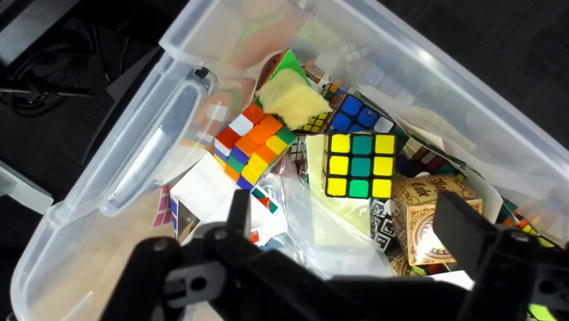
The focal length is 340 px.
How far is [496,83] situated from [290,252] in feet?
3.626

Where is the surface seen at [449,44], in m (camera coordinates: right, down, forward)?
(0.548, -0.385, 1.133)

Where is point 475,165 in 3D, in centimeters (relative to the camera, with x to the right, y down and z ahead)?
(16.7, 0.5, 29.8)

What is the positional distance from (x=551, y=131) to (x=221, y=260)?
56.33 inches

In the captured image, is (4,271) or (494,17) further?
(4,271)

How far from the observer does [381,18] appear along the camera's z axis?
0.164 meters

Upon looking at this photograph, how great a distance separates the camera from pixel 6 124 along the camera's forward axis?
1.230 meters

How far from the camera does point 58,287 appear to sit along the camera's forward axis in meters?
0.229

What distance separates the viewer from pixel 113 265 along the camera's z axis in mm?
296

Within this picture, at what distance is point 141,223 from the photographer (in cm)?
34.3

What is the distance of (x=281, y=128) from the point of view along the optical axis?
34.2 centimetres

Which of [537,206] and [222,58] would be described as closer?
[222,58]

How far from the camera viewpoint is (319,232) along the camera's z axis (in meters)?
0.356

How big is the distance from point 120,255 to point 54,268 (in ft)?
0.300

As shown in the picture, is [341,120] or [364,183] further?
[341,120]

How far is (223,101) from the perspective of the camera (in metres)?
0.325

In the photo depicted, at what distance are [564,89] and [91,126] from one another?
5.409 ft

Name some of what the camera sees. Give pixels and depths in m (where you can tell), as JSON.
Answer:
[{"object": "mixed-colour cube", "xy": [251, 148], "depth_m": 0.319}, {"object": "brown patterned cube box", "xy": [428, 219]}]
